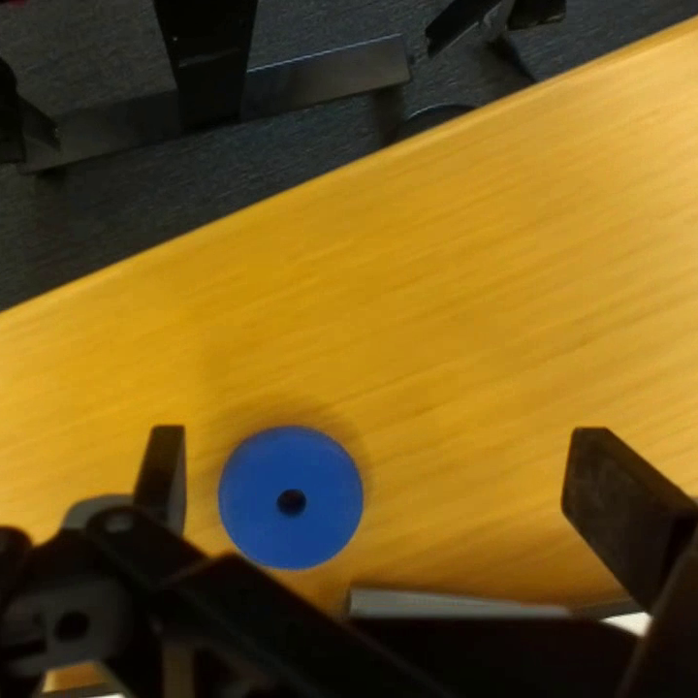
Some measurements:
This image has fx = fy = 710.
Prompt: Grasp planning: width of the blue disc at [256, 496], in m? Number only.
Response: 0.036

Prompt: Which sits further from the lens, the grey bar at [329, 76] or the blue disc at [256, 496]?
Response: grey bar

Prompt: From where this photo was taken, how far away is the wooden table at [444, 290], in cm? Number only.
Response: 18.5

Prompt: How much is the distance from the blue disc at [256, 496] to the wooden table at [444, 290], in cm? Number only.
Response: 7.2

